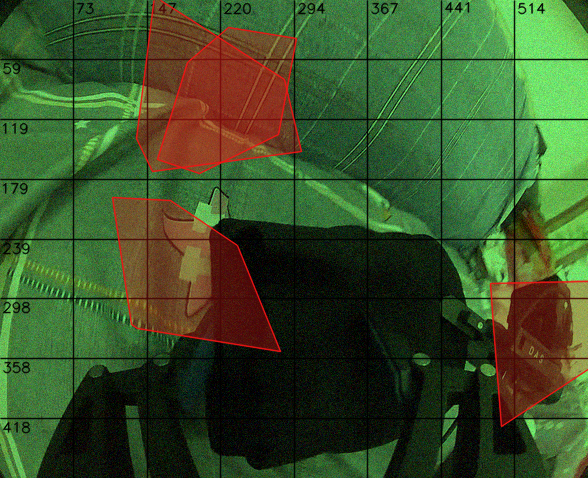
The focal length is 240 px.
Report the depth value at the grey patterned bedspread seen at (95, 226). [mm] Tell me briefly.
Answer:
117 mm from the camera.
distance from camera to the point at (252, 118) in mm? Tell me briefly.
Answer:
About 225 mm from the camera.
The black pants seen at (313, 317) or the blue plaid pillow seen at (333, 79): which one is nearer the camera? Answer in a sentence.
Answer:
The black pants are closer to the camera.
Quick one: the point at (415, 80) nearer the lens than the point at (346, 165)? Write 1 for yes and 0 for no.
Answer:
1
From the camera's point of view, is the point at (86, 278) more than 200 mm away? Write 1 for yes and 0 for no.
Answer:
0
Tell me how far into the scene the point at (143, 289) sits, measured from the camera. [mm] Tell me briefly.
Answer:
About 119 mm.
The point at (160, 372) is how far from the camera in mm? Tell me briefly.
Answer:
Approximately 63 mm.
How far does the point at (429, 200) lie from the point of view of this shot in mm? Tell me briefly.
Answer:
About 383 mm from the camera.
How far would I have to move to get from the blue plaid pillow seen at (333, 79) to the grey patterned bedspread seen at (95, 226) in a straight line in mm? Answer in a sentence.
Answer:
The distance is about 241 mm.
